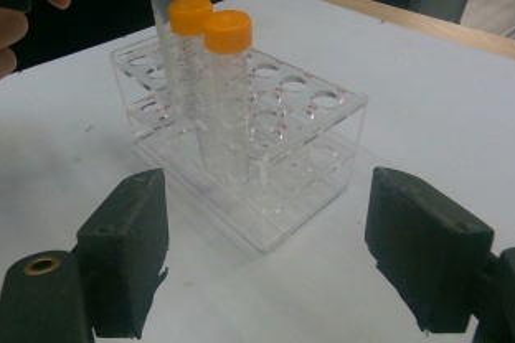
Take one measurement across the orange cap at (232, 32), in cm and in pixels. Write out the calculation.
Actual span ≈ 1.9 cm
Opposite edges: (205, 32), (251, 32)
Span in the image = 251 − 205 = 46 px
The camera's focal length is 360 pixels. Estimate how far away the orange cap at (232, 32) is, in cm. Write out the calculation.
Distance = focal length × actual span ÷ span in the image = 360 × 1.9 ÷ 46 = 14.9 cm
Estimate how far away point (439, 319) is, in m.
0.078
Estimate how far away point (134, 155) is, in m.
0.283
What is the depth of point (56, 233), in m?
0.233
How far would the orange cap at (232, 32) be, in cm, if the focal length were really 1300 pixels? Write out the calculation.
Distance = focal length × actual span ÷ span in the image = 1300 × 1.9 ÷ 46 = 53.7 cm
